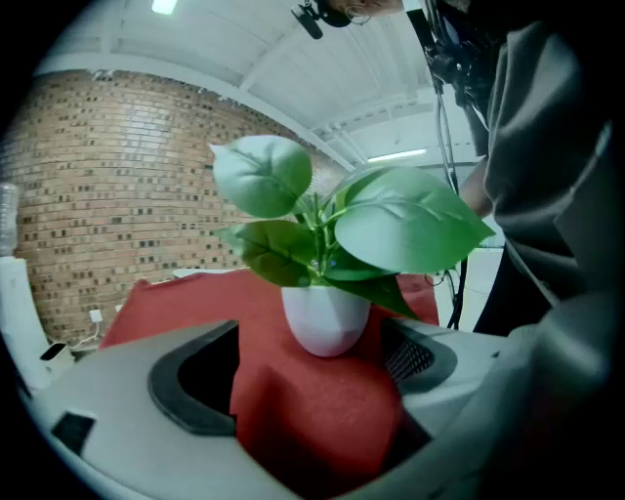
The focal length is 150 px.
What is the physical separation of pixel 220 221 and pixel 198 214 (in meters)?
0.236

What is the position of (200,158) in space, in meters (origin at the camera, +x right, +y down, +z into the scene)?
(-1.189, -0.933, 1.207)

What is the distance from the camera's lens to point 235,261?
1.589m

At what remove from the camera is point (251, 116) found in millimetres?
1615

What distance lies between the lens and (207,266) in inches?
52.58

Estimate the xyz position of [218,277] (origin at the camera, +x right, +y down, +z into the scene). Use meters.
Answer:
(-0.301, 0.097, 0.418)

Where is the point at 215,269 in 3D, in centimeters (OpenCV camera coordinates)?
(-103.9, 23.2, 139.9)

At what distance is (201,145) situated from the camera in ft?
3.906

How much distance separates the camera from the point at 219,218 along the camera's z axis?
1425mm

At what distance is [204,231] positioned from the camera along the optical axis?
130.7 cm

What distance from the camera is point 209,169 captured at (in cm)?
129.7

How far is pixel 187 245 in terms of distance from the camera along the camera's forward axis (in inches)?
46.22

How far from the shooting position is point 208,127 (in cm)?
120.4
